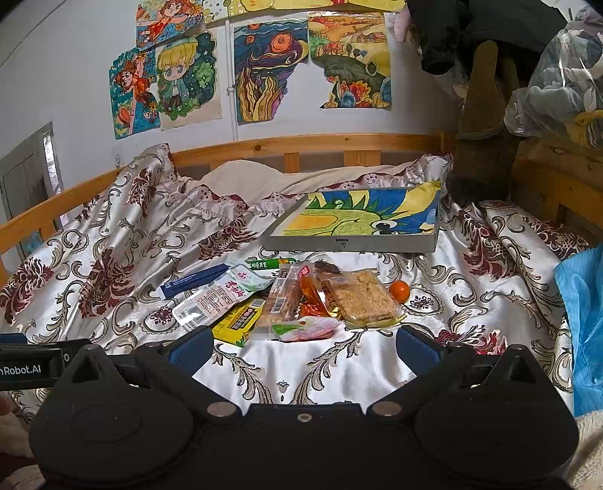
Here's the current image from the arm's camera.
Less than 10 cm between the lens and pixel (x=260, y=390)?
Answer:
Nope.
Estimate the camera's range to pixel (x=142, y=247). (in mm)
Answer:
~593 mm.
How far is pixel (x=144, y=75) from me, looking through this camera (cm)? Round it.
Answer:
~78 cm.
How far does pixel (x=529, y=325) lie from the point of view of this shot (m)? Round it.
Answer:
~0.27 m.
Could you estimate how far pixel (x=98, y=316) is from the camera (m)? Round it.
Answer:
~0.36 m.
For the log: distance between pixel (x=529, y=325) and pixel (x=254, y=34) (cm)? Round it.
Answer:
~106 cm.
